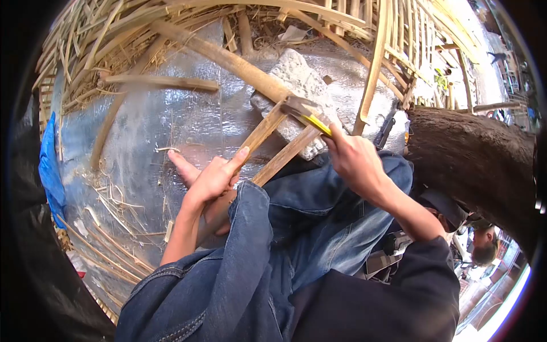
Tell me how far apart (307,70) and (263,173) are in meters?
0.231

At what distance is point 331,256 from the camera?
0.356 m

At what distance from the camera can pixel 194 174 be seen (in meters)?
0.351

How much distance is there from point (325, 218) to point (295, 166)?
0.131 metres

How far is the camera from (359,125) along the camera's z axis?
1.347 ft

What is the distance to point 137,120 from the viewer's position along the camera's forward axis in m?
0.353

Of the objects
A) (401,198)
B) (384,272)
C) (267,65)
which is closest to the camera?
(401,198)

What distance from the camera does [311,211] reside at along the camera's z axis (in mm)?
349

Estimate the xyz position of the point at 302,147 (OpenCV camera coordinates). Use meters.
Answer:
(0.043, -0.040, 0.333)

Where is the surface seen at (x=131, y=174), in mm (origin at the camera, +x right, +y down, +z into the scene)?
(-434, 18, 373)

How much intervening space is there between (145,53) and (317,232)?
0.686 metres

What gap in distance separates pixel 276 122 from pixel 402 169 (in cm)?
30.0

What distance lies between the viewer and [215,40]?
355 millimetres

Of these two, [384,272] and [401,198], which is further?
[384,272]

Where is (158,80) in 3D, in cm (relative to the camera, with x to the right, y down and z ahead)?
(-31.5, -22.8, 32.9)

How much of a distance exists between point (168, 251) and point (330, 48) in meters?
0.638

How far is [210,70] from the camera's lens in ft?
1.202

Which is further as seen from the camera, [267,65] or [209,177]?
[267,65]

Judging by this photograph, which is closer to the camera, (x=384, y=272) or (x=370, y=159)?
(x=370, y=159)

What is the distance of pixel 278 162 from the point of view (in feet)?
1.089

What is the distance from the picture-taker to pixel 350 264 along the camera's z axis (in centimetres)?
36.7

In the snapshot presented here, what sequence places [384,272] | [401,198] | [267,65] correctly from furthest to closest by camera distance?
[384,272]
[267,65]
[401,198]

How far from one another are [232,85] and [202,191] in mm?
271
